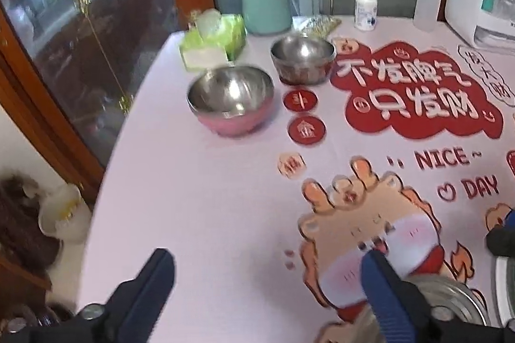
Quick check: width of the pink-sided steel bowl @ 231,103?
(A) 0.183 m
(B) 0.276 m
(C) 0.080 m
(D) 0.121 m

D

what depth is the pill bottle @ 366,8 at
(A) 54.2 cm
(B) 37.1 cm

A

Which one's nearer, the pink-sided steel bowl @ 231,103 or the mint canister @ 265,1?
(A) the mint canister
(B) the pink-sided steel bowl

B

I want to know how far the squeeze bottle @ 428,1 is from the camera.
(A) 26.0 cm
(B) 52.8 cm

B

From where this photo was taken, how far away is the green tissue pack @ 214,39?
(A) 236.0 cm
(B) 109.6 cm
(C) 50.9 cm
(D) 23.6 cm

C

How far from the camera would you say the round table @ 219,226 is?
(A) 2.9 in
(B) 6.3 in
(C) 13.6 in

C

